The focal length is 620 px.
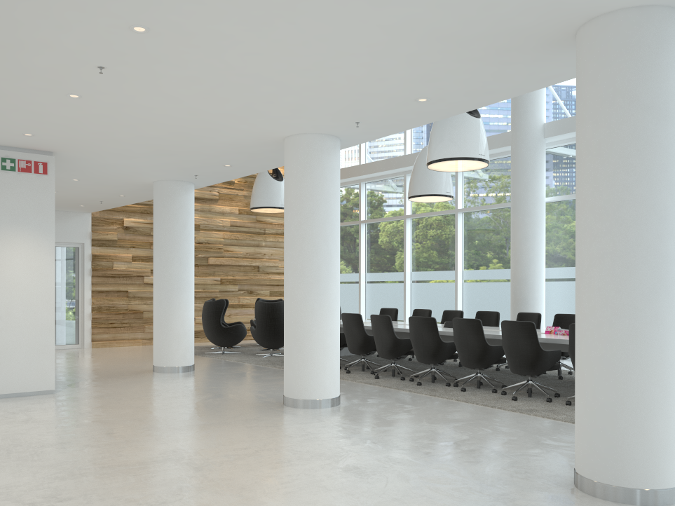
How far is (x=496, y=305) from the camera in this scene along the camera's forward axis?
44.5 feet

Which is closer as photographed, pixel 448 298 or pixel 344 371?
pixel 344 371

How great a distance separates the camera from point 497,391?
313 inches

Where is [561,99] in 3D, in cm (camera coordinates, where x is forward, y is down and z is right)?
(1261, -303, 446)

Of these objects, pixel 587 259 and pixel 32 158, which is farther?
pixel 32 158

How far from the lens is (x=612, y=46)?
403cm

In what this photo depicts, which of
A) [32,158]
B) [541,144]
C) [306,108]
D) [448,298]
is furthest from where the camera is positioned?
[448,298]

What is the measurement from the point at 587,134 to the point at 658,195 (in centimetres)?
60

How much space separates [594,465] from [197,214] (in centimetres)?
1318

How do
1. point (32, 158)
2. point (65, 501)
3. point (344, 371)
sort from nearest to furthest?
point (65, 501), point (32, 158), point (344, 371)

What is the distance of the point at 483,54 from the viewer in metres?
4.76

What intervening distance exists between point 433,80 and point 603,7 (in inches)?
63.0

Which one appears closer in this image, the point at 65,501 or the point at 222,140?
the point at 65,501

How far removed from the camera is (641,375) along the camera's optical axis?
12.6ft

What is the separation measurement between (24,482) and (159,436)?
4.84 ft

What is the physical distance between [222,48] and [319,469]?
3.18 m

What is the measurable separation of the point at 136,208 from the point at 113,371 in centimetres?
581

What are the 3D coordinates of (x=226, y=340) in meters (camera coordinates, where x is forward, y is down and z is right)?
(12.61, 1.80, -2.27)

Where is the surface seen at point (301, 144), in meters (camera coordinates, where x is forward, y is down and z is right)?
(7.09, -1.22, -0.41)

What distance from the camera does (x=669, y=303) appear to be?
387 centimetres

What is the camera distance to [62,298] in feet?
45.5

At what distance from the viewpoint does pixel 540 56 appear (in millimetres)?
4800

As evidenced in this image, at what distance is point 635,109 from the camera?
394 centimetres
